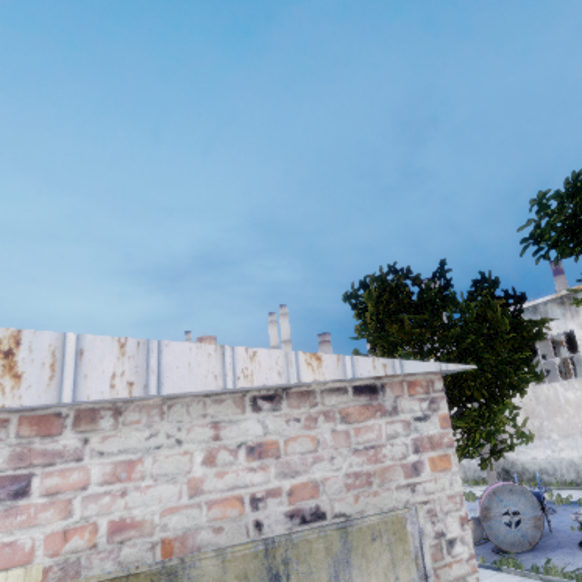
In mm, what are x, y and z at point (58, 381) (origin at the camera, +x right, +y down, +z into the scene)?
(-1470, 564, 3597)

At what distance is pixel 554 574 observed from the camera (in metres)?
13.6

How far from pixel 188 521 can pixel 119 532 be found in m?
0.44

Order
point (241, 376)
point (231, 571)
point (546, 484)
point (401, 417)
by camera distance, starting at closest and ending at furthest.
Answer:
1. point (231, 571)
2. point (241, 376)
3. point (401, 417)
4. point (546, 484)

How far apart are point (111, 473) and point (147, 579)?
708 millimetres

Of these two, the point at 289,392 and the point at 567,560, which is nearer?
the point at 289,392

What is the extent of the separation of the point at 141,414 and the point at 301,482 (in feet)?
4.55

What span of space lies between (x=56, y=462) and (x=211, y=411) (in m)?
1.05

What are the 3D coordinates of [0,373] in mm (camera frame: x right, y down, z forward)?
(-1766, 489, 3491)

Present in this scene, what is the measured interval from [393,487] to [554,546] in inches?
626

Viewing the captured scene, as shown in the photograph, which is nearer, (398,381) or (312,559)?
(312,559)

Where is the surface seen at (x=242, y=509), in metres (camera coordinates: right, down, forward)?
(-0.32, 1.62, 4.05)

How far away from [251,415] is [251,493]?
57 cm

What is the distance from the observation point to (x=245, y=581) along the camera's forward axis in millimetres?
3652

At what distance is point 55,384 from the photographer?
358 cm

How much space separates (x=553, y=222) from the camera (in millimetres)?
4706

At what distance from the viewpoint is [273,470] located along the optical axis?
13.8ft

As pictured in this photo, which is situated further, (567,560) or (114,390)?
(567,560)

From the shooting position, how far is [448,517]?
4.70 metres

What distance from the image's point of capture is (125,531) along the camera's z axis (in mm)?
3740

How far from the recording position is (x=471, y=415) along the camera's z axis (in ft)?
37.2

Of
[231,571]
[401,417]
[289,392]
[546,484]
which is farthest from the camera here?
[546,484]

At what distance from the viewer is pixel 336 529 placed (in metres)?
3.86
